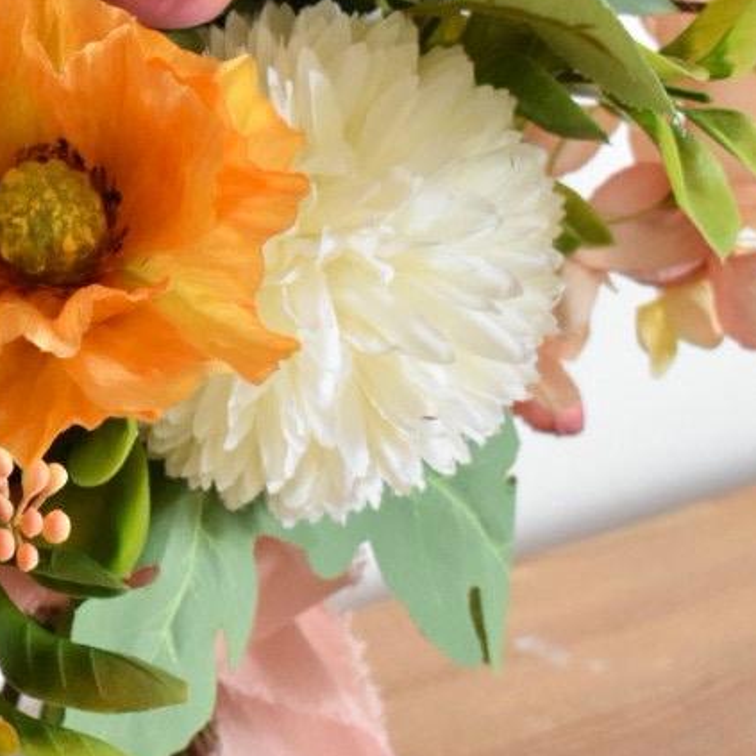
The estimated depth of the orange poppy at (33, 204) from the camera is 56.1cm.
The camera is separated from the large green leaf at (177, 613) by 63.5cm.
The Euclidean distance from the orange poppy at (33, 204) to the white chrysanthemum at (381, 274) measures 8.4cm.
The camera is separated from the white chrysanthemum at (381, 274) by 60.4cm.
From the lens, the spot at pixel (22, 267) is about 56.4cm away.
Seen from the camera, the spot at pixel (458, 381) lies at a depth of 61.2cm.
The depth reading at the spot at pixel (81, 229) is 56.1cm.
